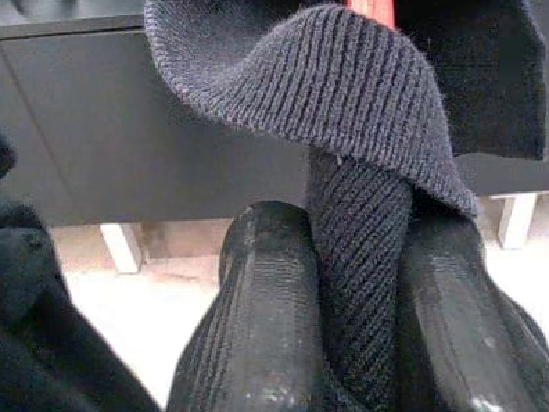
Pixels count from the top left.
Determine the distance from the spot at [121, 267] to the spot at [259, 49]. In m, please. About 1.074 metres.
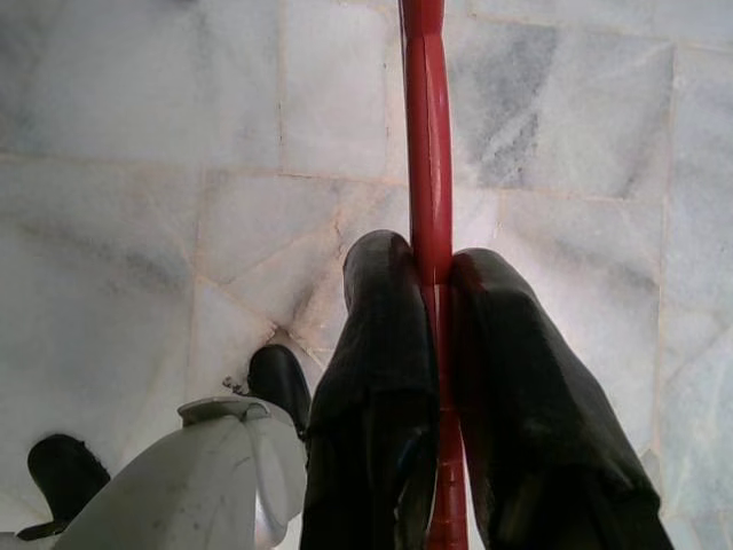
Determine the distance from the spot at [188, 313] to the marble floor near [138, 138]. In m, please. About 0.248 metres.
